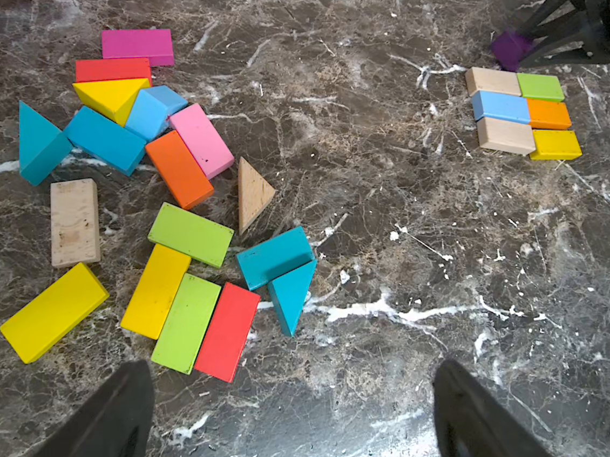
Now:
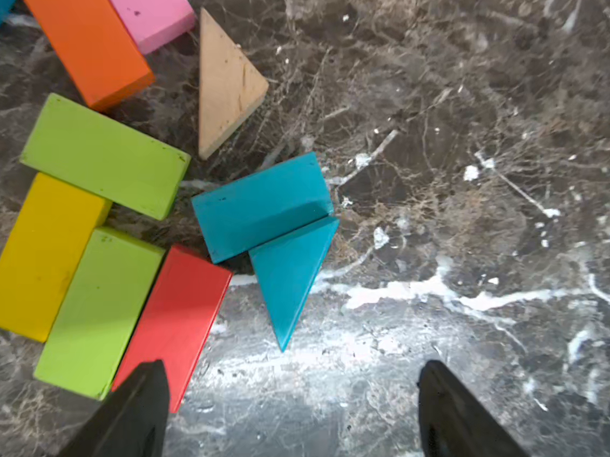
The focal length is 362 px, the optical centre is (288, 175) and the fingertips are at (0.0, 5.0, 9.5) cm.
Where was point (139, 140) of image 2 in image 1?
[209, 224]
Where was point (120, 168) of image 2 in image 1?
[199, 239]
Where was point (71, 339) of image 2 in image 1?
[172, 337]
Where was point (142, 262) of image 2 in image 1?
[211, 291]
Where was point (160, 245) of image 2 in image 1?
[218, 283]
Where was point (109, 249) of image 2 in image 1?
[193, 284]
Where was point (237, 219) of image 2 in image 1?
[261, 265]
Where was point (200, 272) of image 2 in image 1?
[242, 296]
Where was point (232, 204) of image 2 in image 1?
[258, 257]
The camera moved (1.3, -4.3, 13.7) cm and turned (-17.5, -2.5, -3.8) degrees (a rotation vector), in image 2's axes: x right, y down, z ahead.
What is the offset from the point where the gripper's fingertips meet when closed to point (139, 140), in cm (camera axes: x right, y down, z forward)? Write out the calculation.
In image 1: (209, 224)
Lens distortion: small
Without the rotation = (209, 224) rotated by (17.5, 2.5, 3.8) degrees = (226, 108)
Shift in x = 226 - 139 = 87 px
Pixels from centre = 226 - 288 = -62 px
Depth = (focal length * move right - pixels from centre * move ahead) / shift = (362 * 1.3 - (-62) * 13.7) / 87 = (470.6 - (-849.4)) / 87 = 1320 / 87 = 15.2 cm
Right of the camera = (x - centre x) * depth / focal length = (139 - 288) * 15.2 / 362 = -6.3 cm
Down from the camera = (y - centre y) * depth / focal length = (140 - 175) * 15.2 / 362 = -1.5 cm
Offset = (right, down, depth) - fingertips = (-6.3, -1.5, 15.2) - (0.0, 5.0, 9.5) = (-6.3, -6.5, 5.7) cm
Would closing now pinch that exact spot? no
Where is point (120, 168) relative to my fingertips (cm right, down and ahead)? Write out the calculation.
In image 1: (199, 239)
Lens distortion: small
Without the rotation = (199, 239) rotated by (17.5, 2.5, 3.8) degrees = (216, 122)
Shift in x = 216 - 120 = 96 px
Pixels from centre = 216 - 288 = -72 px
Depth = (focal length * move right - pixels from centre * move ahead) / shift = (362 * 1.3 - (-72) * 13.7) / 96 = (470.6 - (-986.4)) / 96 = 1457 / 96 = 15.2 cm
Right of the camera = (x - centre x) * depth / focal length = (120 - 288) * 15.2 / 362 = -7.1 cm
Down from the camera = (y - centre y) * depth / focal length = (168 - 175) * 15.2 / 362 = -0.3 cm
Offset = (right, down, depth) - fingertips = (-7.1, -0.3, 15.2) - (0.0, 5.0, 9.5) = (-7.1, -5.3, 5.7) cm
Would closing now pinch that exact spot? no
